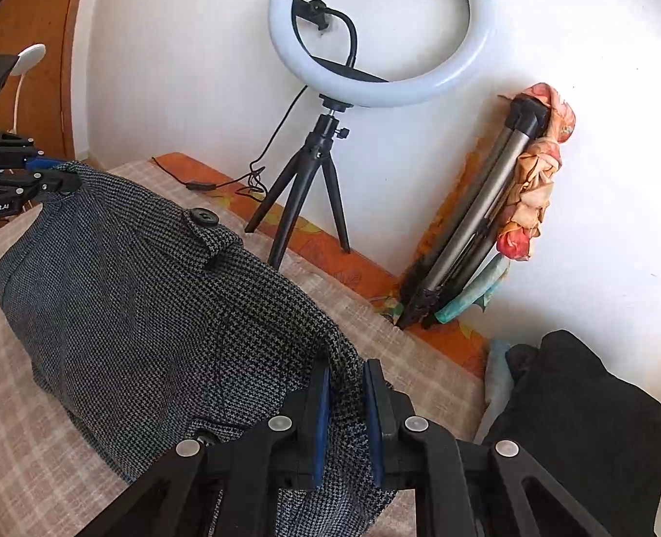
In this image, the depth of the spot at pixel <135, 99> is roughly 53.2 cm.
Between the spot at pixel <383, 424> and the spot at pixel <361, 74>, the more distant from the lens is the spot at pixel <361, 74>.
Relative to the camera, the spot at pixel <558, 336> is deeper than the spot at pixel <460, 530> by 23.0 cm.
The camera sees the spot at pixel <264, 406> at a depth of 11.3 cm.
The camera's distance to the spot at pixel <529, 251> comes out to 25.0 cm.
